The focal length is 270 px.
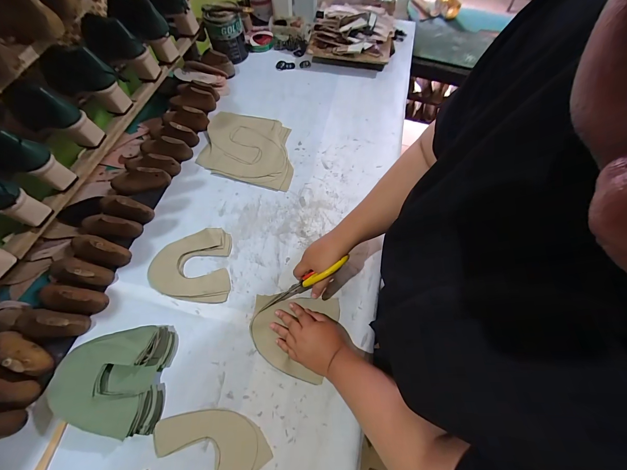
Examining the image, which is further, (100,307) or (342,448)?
(100,307)

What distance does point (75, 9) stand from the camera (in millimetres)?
459

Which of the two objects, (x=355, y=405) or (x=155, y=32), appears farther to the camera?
(x=155, y=32)

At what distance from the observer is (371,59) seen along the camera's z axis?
83.5 cm

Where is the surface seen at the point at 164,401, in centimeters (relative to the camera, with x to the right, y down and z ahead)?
(-26.9, 30.1, 48.4)

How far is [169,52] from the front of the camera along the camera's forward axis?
28.08 inches

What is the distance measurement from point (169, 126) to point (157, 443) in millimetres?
685

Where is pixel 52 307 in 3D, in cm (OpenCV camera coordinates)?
(-52.7, 14.6, 54.1)

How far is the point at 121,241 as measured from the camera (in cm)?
61.4

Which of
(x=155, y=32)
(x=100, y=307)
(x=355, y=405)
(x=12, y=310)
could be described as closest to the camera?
(x=355, y=405)

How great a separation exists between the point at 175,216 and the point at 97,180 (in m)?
0.43

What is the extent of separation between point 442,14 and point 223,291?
5.085 feet

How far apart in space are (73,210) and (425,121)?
1.62 metres

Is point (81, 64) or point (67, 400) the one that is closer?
point (67, 400)

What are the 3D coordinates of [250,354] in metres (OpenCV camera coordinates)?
(-0.123, 0.233, 0.523)

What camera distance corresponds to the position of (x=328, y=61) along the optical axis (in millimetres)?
848

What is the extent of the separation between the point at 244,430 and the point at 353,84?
94.4 cm

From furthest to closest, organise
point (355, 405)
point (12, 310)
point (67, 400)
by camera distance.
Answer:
point (12, 310)
point (67, 400)
point (355, 405)

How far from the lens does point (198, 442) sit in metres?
0.46

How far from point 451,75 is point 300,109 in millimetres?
838

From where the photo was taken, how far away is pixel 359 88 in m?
0.85

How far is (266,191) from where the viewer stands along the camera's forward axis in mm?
681

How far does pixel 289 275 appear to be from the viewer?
1.926ft
